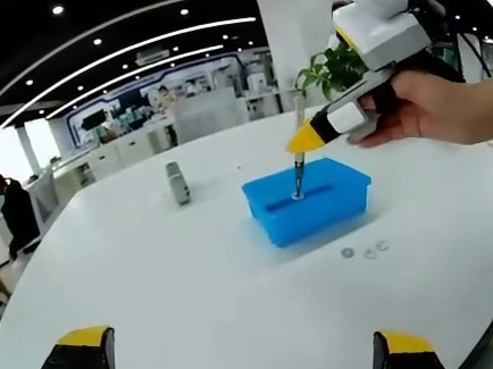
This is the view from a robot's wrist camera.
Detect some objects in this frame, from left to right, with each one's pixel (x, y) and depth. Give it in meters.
- gray cylindrical object: [180, 189]; 0.482 m
- green potted plant: [337, 69]; 0.594 m
- blue plastic box: [364, 183]; 0.318 m

